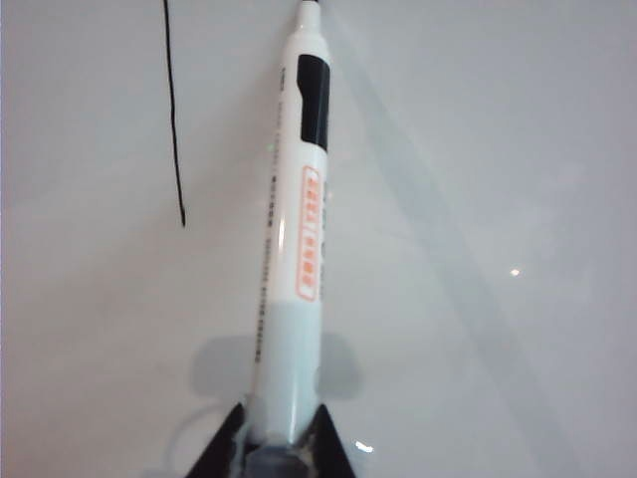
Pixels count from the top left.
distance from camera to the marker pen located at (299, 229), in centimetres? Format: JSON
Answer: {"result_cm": 10.7}
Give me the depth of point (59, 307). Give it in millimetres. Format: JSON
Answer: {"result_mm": 358}
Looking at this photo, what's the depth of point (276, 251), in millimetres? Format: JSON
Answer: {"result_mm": 105}
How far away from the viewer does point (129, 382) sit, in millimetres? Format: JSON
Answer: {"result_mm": 376}
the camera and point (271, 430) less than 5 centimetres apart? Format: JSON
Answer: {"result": false}
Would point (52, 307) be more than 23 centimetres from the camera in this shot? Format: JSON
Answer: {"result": true}
